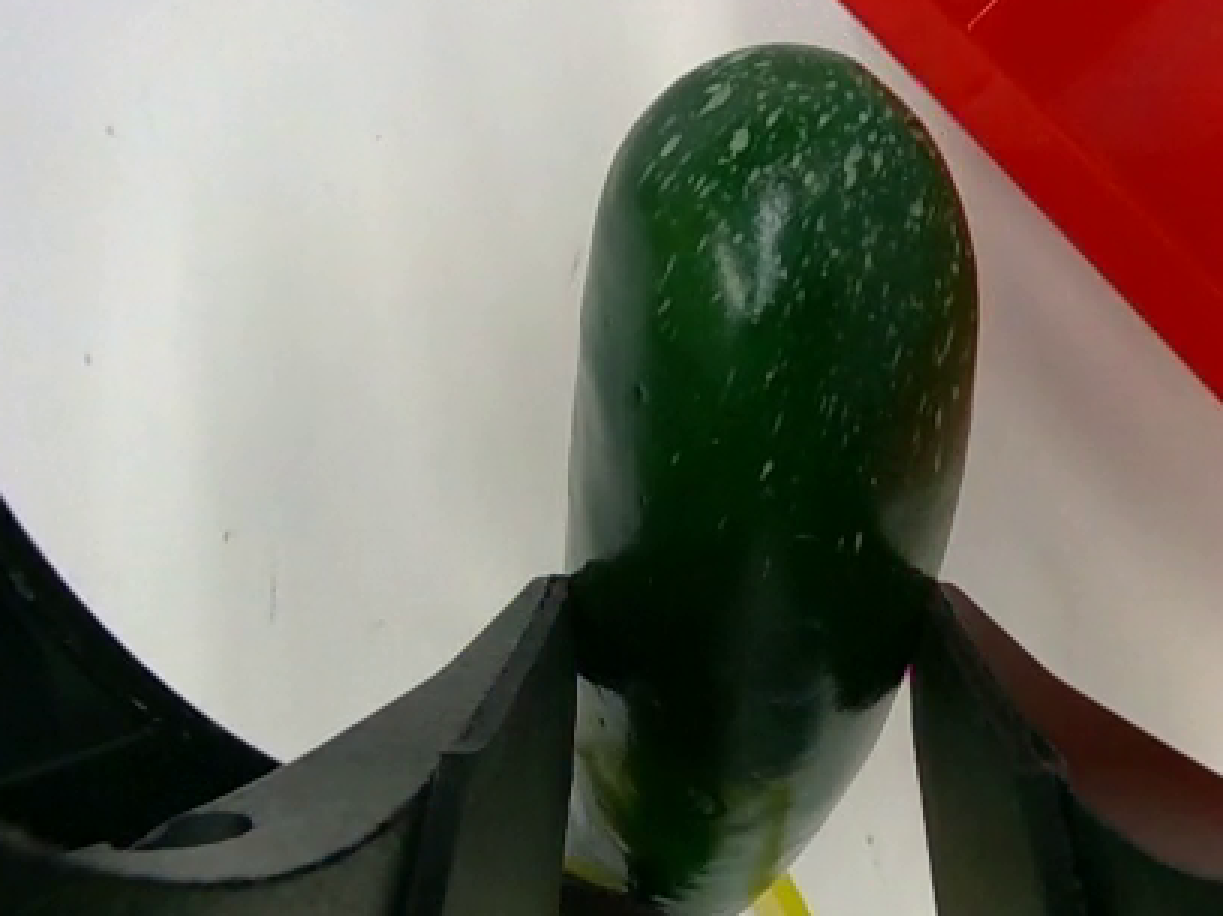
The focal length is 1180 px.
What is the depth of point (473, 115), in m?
0.381
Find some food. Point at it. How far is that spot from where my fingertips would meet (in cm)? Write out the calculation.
Where the fingertips would meet: pixel (746, 614), depth: about 14.9 cm
Food: pixel (779, 298), depth: about 10.8 cm
Forward = object depth - fingertip depth = 10.8 - 14.9 = -4.1 cm
Right of the fingertips: about 0.4 cm
Down from the fingertips: about -3.4 cm
Distance = sqrt(forward^2 + right^2 + down^2) = sqrt((-4.1)^2 + 0.4^2 + (-3.4)^2) = 5.3 cm
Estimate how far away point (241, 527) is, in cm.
40.0
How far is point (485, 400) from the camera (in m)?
0.364
